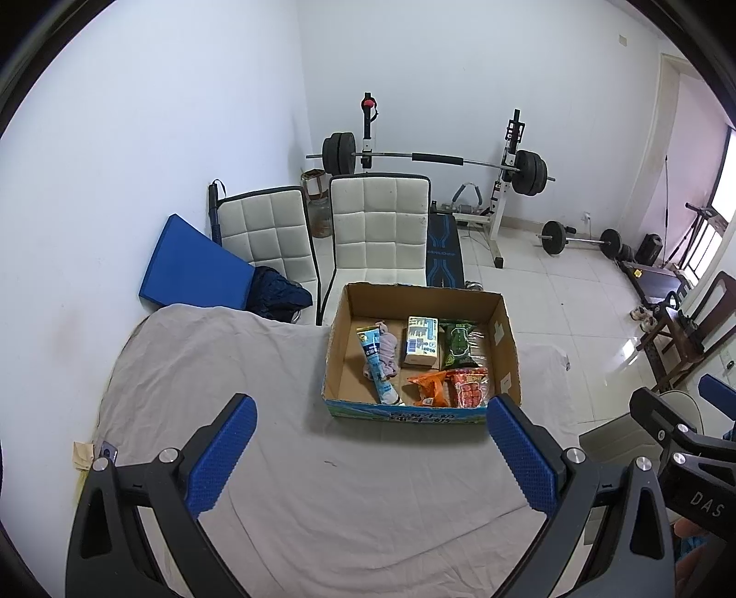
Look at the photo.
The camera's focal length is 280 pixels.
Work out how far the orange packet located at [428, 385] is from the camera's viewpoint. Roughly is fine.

It's about 19 inches away.

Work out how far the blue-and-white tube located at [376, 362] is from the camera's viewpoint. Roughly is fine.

It's about 19 inches away.

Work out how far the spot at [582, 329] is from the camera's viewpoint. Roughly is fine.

It's about 56 inches away.

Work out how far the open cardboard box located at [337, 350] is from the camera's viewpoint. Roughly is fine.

It's about 20 inches away.

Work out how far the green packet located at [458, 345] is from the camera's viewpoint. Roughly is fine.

It's about 21 inches away.

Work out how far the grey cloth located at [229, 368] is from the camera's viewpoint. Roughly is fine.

It's about 21 inches away.

